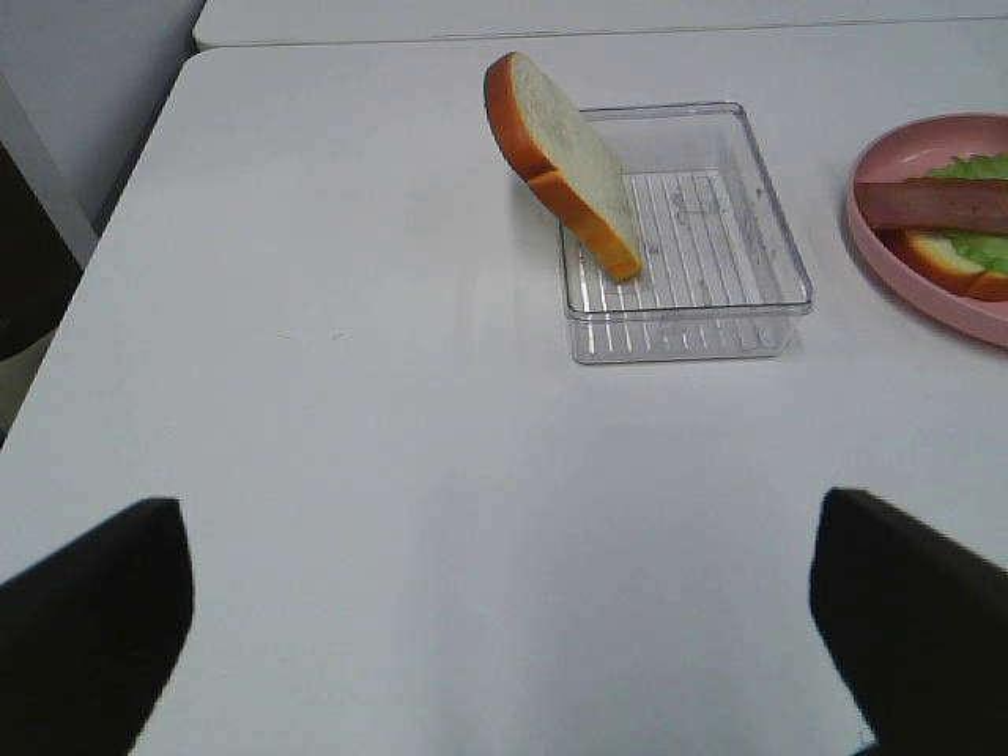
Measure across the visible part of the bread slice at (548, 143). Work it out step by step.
True span ≈ 14.1 cm
Endpoints: (487, 71), (638, 248)
Apparent span = √((638 - 487)² + (248 - 71)²) = 233 px
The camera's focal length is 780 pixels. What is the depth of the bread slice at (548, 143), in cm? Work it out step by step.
Depth = focal length · true span / apparent span = 780 · 14.1 / 233 = 47.2 cm
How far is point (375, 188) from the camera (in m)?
0.567
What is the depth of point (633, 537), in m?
0.382
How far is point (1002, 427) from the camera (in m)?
0.417
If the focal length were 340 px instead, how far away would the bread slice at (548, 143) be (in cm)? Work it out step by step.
Depth = focal length · true span / apparent span = 340 · 14.1 / 233 = 20.6 cm
